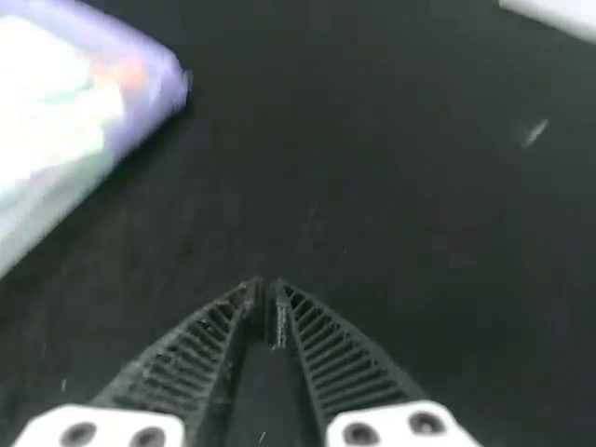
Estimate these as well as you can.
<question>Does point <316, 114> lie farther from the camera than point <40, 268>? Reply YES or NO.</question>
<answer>YES</answer>
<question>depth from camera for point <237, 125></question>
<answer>242 mm</answer>
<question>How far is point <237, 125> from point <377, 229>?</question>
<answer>99 mm</answer>
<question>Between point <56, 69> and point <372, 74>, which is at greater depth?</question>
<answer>point <372, 74></answer>
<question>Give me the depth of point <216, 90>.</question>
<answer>248 mm</answer>
